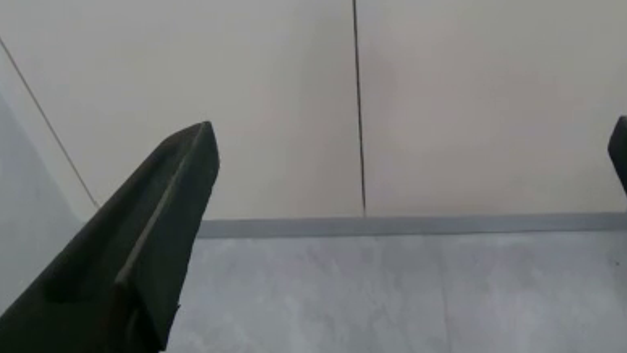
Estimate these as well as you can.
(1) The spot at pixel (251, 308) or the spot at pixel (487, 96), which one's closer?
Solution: The spot at pixel (487, 96)
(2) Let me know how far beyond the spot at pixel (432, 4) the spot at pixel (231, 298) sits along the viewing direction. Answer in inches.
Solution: 13.6 in
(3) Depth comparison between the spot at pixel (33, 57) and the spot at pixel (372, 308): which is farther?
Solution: The spot at pixel (372, 308)
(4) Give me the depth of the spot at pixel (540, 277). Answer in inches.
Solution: 34.3 in
